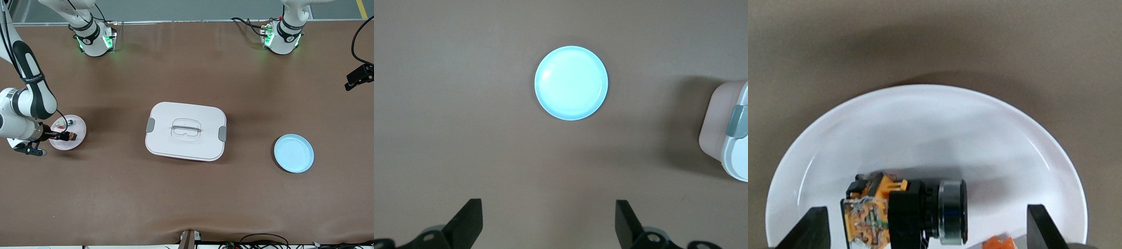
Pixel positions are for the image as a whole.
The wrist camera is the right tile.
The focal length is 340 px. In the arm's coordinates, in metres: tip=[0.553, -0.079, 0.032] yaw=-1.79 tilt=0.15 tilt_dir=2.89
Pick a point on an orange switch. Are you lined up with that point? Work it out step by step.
Orange switch: pixel (905, 214)
Going straight down, the gripper lands at: (931, 170)
Error right in the image ≈ -0.014 m
Error up in the image ≈ -0.011 m
Image right, in the arm's axes = (cos(yaw), sin(yaw)) = (cos(-1.79), sin(-1.79)) = (-0.217, -0.976)
Image up, in the arm's axes = (-sin(yaw), cos(yaw)) = (0.976, -0.217)
Move = error right × image right + error up × image up = -0.014 × (-0.217, -0.976) + (-0.011) × (0.976, -0.217) = (-0.008, 0.016) m
Target = tip + move = (0.553, -0.079) + (-0.008, 0.016) = (0.545, -0.063) m
Length of the move = √((-0.008)² + 0.016²) = 0.018 m
Lined up (within 0.02 m)? 0.018 < 0.02, so yes
